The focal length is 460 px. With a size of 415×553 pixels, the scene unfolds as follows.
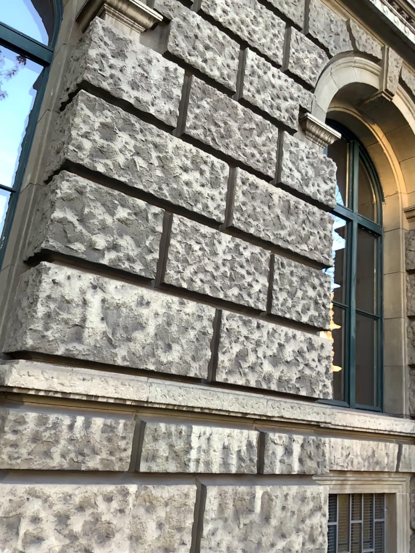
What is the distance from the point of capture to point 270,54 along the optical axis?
3.67 metres

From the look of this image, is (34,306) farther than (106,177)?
No

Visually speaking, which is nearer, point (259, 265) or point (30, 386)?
point (30, 386)

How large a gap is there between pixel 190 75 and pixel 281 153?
91cm

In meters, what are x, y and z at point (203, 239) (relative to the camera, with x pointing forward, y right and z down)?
(2.92, -0.02, -0.20)

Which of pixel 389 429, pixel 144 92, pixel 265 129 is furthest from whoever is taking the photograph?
pixel 389 429

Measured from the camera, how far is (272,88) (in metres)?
3.62

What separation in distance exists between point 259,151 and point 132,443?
218cm

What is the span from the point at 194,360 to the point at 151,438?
0.51 metres

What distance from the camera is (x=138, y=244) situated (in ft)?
8.57

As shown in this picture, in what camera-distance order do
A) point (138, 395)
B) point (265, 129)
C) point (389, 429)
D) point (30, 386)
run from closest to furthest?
point (30, 386), point (138, 395), point (265, 129), point (389, 429)

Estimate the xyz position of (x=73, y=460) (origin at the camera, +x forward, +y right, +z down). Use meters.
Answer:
(2.18, -0.63, 0.90)

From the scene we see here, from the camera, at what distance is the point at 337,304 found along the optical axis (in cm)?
467

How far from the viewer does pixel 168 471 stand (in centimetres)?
251

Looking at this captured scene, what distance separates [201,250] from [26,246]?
3.37 ft

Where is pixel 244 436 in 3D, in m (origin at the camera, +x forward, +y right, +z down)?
(2.83, 0.23, 1.02)

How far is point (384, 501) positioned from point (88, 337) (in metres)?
3.36

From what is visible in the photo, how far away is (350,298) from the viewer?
16.0 ft

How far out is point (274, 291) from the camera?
3223 millimetres

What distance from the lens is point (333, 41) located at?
436cm

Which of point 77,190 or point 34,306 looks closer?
point 34,306

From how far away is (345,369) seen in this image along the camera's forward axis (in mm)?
4535

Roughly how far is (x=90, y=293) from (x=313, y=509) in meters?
2.09
